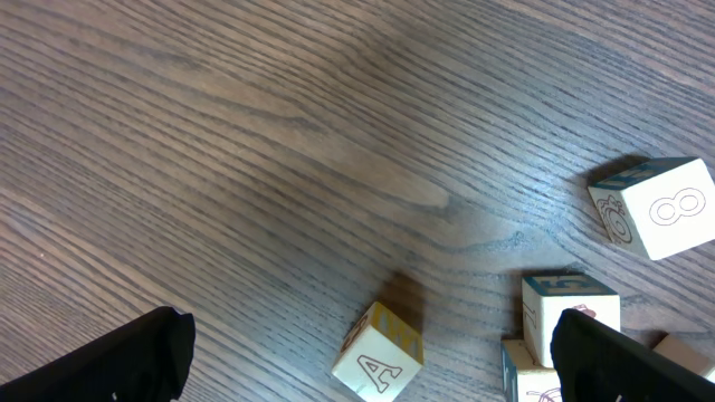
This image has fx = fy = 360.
range to the cube seen at (654, 201) ... 0.14m.
lateral and vertical fingertip move to the cube seen at (654, 201) ... 0.11m to the right, 0.01m up.
